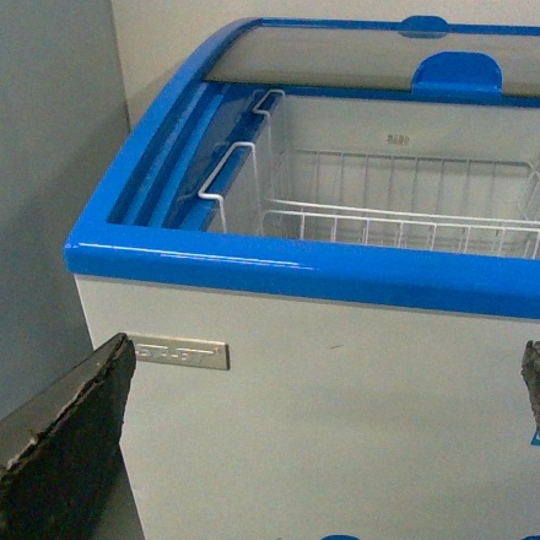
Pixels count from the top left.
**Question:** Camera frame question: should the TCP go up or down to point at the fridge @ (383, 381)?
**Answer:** down

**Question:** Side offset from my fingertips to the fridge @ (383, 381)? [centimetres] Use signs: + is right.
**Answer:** 5.5

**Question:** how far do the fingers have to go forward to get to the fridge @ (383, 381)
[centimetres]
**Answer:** 15.1

